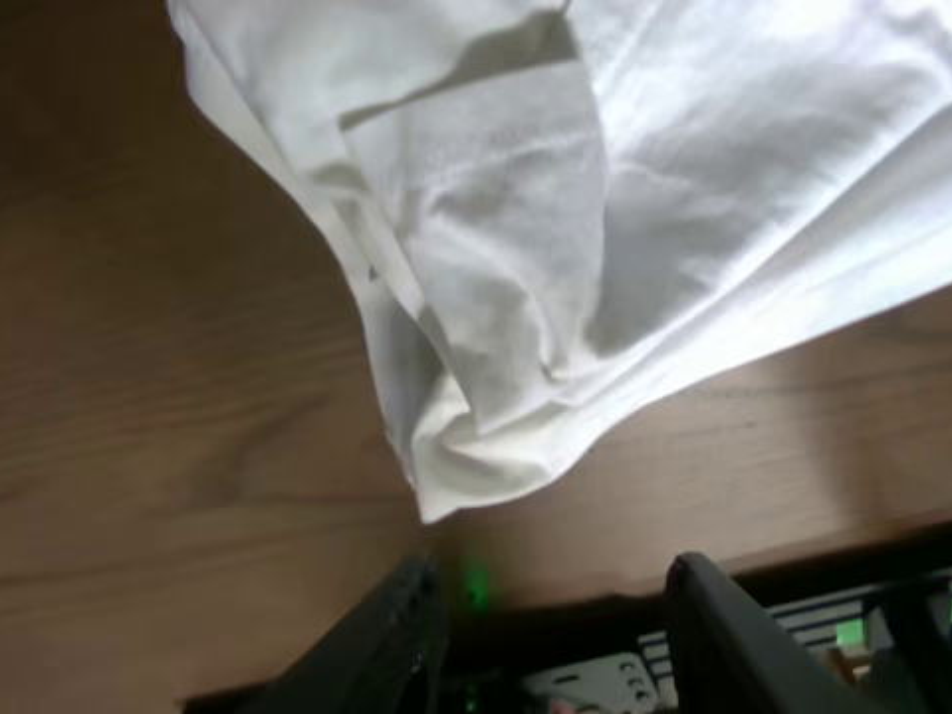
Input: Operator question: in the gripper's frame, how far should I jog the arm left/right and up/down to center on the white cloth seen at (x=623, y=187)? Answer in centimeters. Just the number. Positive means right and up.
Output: (2.1, 3.3)
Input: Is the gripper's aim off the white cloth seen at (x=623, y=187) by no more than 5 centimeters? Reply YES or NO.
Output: YES
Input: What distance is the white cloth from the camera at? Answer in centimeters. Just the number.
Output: 19.1
